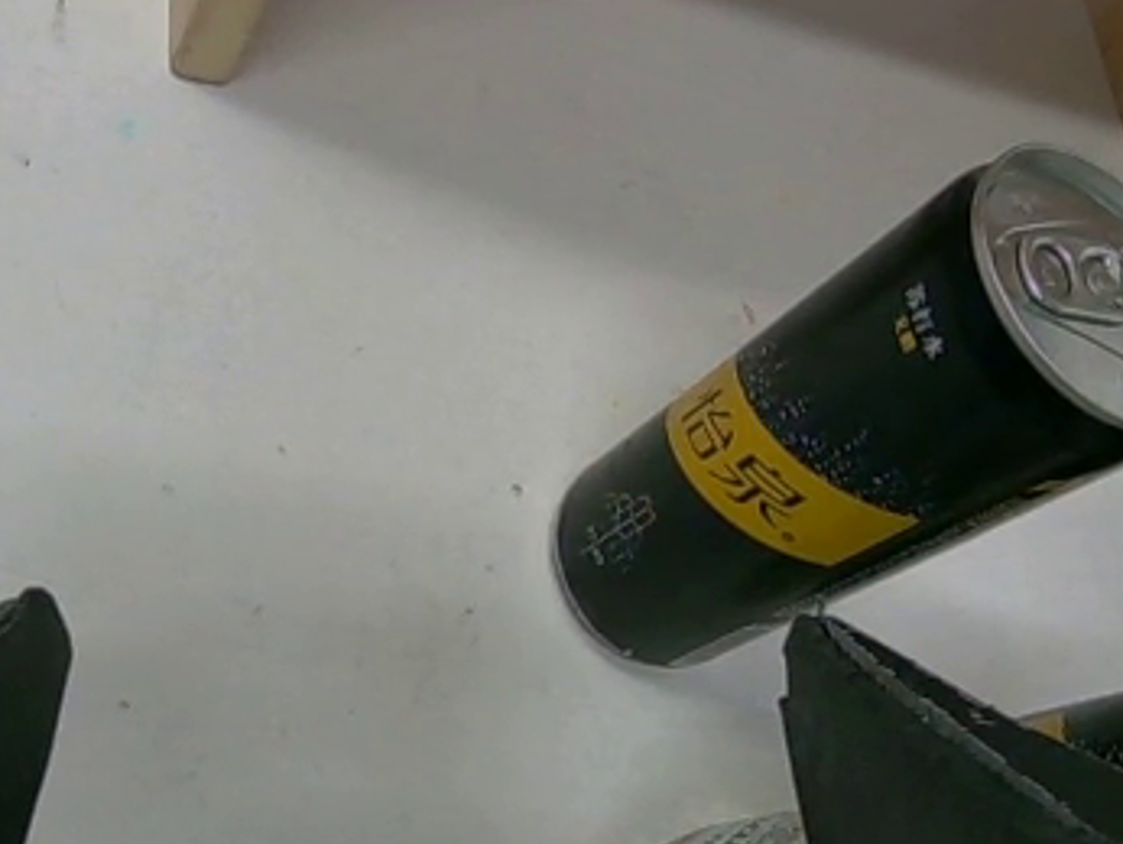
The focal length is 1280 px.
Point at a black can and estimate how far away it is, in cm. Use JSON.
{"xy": [1027, 332], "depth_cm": 19.6}
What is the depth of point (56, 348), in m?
0.28
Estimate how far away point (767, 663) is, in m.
0.34
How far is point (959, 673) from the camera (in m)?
0.37
